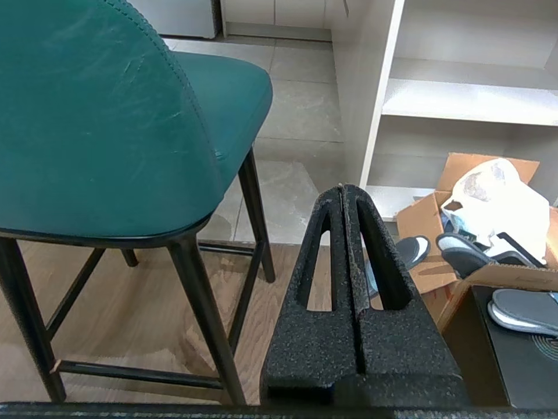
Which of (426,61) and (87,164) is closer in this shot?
(87,164)

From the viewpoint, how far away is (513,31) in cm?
100.3

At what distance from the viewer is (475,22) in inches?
39.47

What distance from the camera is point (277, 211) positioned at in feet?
4.163

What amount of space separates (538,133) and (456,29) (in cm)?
40.2

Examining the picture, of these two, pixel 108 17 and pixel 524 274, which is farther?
pixel 524 274

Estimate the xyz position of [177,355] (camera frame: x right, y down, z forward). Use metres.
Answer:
(-0.236, 0.343, 0.898)

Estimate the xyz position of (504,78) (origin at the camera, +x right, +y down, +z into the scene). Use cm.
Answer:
(63.2, -36.6, 98.9)

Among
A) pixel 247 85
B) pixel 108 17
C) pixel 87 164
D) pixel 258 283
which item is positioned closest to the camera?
pixel 108 17

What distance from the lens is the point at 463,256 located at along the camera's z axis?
2.405 ft

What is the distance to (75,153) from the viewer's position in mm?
319

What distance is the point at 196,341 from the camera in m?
0.923

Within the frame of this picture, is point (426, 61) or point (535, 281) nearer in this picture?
point (535, 281)

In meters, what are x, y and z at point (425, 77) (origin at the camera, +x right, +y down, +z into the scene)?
(0.399, -0.359, 0.981)

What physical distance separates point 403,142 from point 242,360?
88.5 cm

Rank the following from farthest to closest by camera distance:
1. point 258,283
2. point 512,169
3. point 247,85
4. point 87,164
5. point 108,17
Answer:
point 258,283
point 512,169
point 247,85
point 87,164
point 108,17

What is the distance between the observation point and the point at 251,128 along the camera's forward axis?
0.542 metres

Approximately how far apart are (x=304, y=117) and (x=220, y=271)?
0.928 m

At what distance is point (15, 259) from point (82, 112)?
41.0 cm

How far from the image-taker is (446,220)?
2.984 feet

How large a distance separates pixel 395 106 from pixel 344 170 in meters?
0.592

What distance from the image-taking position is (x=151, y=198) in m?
0.375

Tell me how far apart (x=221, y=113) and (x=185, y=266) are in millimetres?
213
